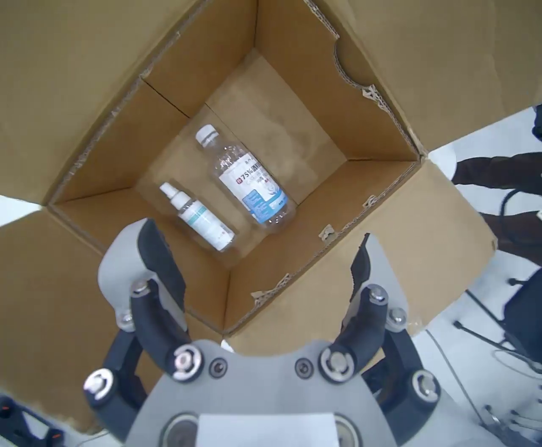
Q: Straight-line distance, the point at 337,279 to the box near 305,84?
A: 251 millimeters.
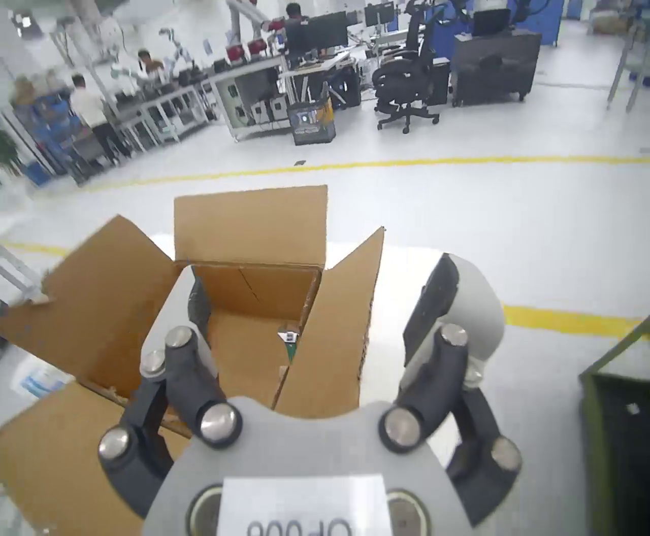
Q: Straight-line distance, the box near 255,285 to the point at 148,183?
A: 3635 millimeters.
